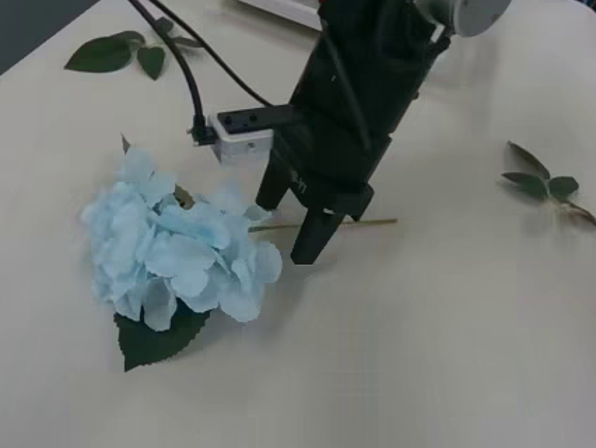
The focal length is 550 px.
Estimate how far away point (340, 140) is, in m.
0.414
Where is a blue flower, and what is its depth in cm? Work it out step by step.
Pixel: (167, 252)
Opposite edges: (144, 321), (202, 199)
Apparent size = sqrt((202 - 144)^2 + (321 - 199)^2) = 135 px
Actual size: about 10.2 cm
Distance from the camera = focal length * actual size / apparent size = 550 * 10.2 / 135 = 41.6 cm
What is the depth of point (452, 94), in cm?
74.3
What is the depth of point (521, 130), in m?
0.722
